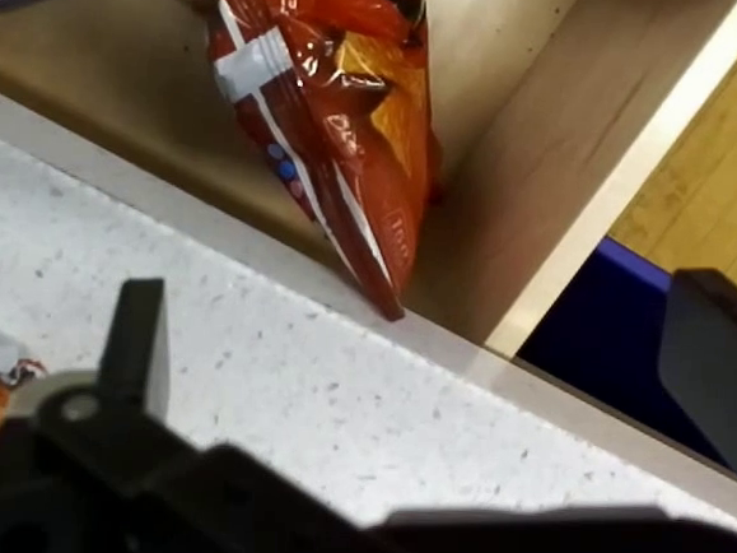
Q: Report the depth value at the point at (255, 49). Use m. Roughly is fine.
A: Approximately 0.28 m
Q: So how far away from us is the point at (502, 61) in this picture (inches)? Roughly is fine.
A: Approximately 15 in
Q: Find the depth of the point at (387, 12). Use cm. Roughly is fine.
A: Approximately 32 cm
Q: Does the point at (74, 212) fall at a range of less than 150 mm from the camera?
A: No
